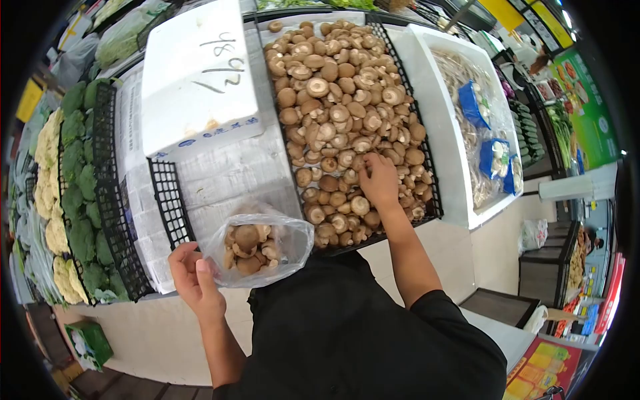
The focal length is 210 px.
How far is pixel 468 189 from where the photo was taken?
424 millimetres

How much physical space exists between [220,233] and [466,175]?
0.558 m

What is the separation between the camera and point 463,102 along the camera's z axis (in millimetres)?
411

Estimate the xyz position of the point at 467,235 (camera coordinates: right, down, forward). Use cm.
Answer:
(150.7, 29.2, 164.5)

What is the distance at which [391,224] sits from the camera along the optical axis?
411 millimetres

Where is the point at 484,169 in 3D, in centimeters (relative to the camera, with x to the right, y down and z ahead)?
(49.5, -10.7, 45.3)

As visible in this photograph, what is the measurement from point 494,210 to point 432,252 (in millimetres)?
1134

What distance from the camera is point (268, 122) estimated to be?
50.3 cm

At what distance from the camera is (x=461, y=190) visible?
1.454 ft

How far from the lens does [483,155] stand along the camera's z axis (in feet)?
1.462

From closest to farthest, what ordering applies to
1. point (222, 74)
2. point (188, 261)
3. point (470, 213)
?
1. point (188, 261)
2. point (222, 74)
3. point (470, 213)

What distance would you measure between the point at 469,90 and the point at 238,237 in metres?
0.712

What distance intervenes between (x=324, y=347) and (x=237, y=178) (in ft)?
1.470

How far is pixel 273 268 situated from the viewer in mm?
337

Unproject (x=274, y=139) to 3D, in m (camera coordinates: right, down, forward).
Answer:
(-0.115, -0.179, 0.525)

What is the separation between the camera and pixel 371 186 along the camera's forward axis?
440 mm

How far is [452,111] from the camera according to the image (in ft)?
1.303

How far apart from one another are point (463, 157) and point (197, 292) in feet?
2.005

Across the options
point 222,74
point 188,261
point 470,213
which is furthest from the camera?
point 470,213

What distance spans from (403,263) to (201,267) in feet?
1.168

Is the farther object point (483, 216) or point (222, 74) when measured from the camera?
point (483, 216)
